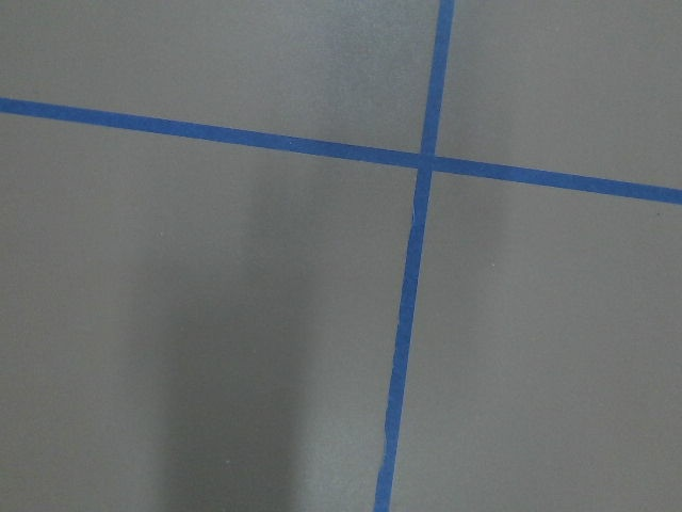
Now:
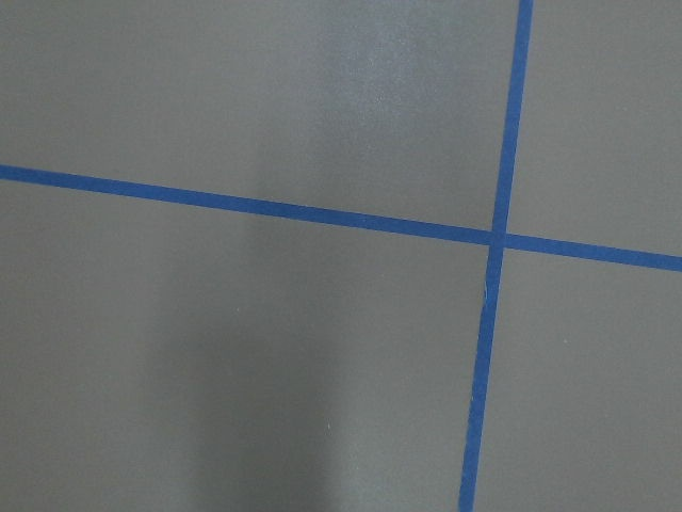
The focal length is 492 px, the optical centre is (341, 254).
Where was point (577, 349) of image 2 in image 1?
[505, 272]
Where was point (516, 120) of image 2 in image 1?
[446, 40]
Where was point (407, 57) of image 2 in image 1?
out of view
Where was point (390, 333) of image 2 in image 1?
[317, 257]
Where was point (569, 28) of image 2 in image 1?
out of view
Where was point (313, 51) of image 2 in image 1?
out of view
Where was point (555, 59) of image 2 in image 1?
out of view
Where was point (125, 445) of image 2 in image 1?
[47, 371]
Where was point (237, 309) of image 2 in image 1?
[160, 234]
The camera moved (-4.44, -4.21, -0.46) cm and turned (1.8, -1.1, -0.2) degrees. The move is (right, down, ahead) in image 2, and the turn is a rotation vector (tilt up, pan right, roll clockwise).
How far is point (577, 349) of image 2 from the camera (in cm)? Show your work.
Same point in image 1: (505, 272)
Lens distortion: small
Corrected for the turn = (505, 272) rotated by (-1.8, 1.1, 0.2) degrees = (516, 288)
Disparity in x = 516 - 577 = -61 px
Pixels from centre = 516 - 341 = 175 px
Depth = (focal length * move right - pixels from centre * move ahead) / disparity = (492 * (-4.44) - 175 * (-0.46)) / (-61) = (-2184.48 - (-80.5)) / (-61) = -2103.98 / (-61) = 34.5 cm
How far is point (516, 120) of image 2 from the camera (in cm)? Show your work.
Same point in image 1: (446, 40)
Lens distortion: small
Corrected for the turn = (446, 40) rotated by (-1.8, 1.1, 0.2) degrees = (455, 58)
Disparity in y = 58 - 120 = -62 px
Pixels from centre = 58 - 254 = -196 px
Depth = (focal length * move down - pixels from centre * move ahead) / disparity = (492 * (-4.21) - (-196) * (-0.46)) / (-62) = (-2071.32 - 90.16) / (-62) = -2161.48 / (-62) = 34.9 cm
